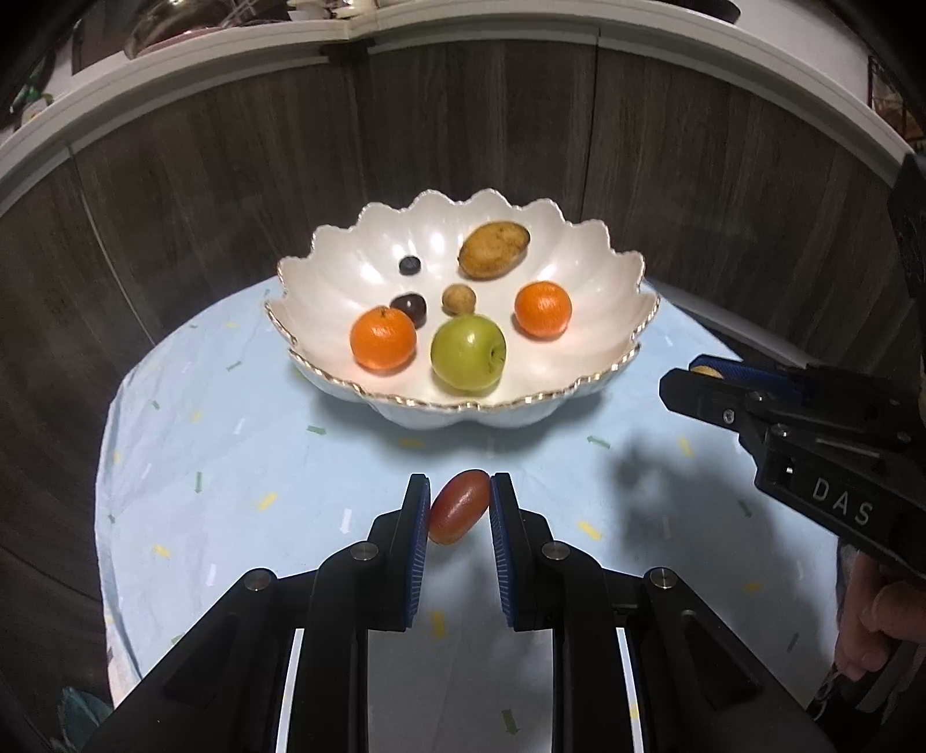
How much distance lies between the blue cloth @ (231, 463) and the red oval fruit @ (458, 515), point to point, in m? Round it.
0.18
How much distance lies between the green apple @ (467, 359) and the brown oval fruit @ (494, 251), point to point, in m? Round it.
0.15
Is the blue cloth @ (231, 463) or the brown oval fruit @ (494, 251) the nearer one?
blue cloth
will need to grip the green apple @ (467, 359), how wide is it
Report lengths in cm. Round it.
5
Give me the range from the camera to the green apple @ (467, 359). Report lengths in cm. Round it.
21
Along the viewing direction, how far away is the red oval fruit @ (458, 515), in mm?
116
